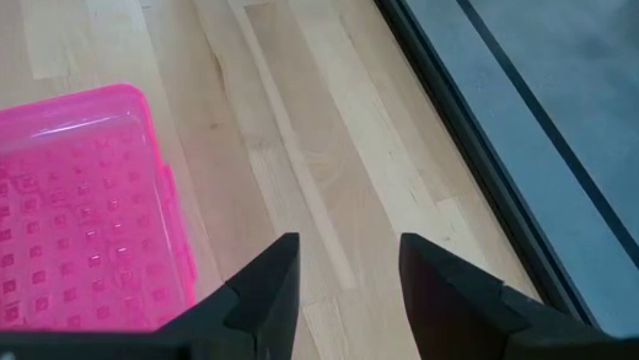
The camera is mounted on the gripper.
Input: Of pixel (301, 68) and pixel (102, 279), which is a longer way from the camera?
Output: Pixel (301, 68) is the farther one.
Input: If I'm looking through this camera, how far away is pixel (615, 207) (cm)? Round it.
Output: Its depth is about 143 centimetres.
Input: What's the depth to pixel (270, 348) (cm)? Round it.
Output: That's 7 centimetres.
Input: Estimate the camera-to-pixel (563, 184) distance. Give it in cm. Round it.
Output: I'd say 140 centimetres.
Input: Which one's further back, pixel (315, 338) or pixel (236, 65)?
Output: That would be pixel (236, 65).
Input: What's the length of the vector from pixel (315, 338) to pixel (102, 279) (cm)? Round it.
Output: Just about 14 centimetres.
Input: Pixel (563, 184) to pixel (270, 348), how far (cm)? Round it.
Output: Close to 158 centimetres.
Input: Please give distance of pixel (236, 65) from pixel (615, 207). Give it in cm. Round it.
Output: I get 157 centimetres.
